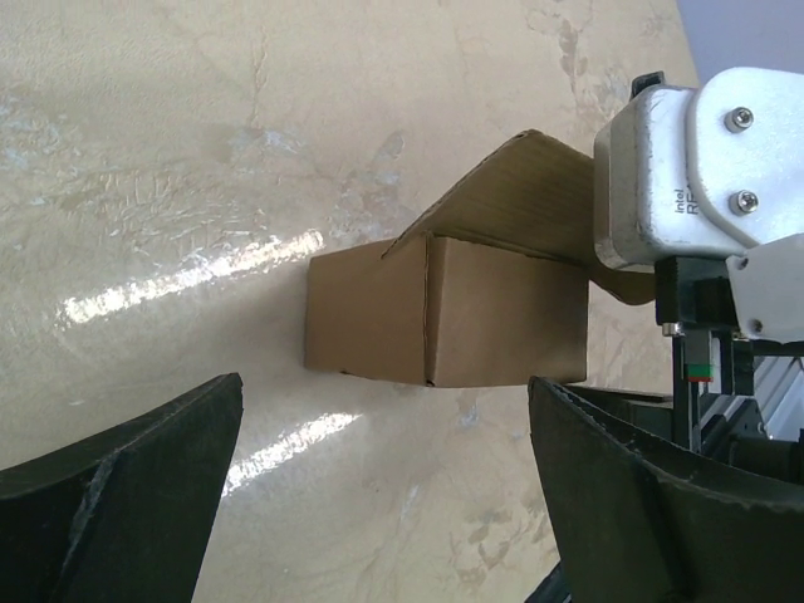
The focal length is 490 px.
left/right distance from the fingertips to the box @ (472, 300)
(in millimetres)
right: 34

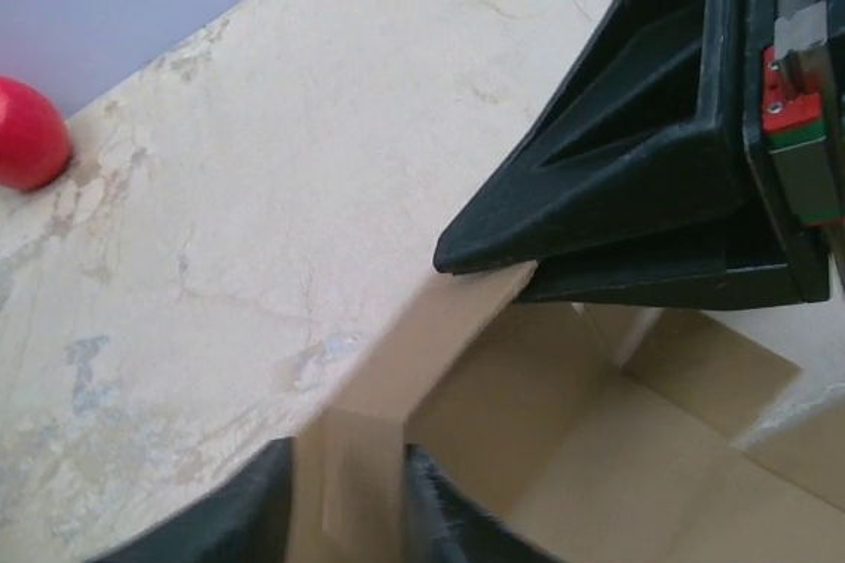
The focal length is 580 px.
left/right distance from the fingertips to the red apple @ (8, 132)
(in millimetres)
left: 256

